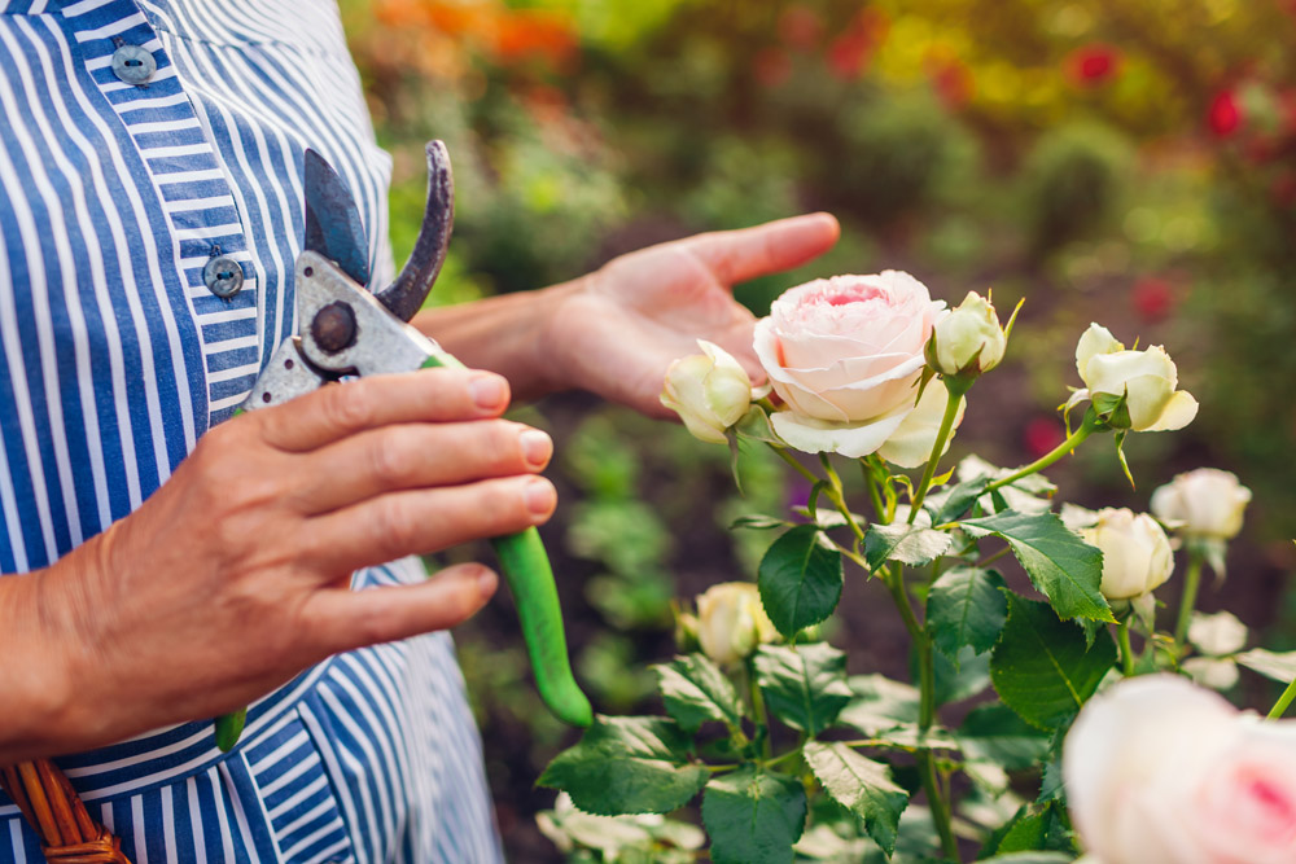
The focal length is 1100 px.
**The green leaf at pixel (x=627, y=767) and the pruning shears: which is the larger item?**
The pruning shears is the larger one.

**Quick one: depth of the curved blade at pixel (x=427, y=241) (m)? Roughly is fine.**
Around 0.36 metres.

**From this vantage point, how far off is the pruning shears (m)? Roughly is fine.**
Maybe 0.35 metres.

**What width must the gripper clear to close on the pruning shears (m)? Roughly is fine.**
About 0.07 metres.

